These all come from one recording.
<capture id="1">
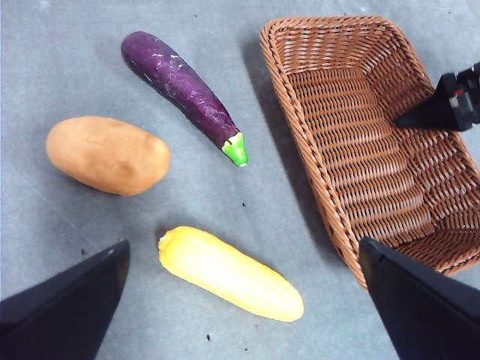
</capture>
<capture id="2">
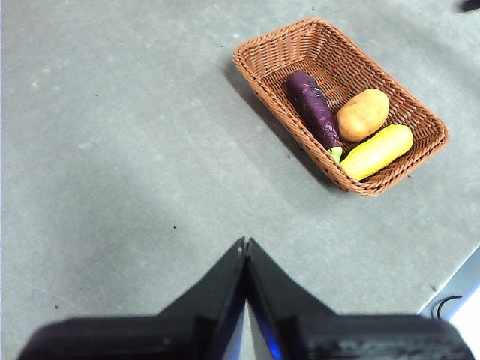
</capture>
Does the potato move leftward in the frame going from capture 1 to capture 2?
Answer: no
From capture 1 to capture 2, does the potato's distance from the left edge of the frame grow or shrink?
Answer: grow
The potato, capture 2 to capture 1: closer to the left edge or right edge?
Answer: left edge
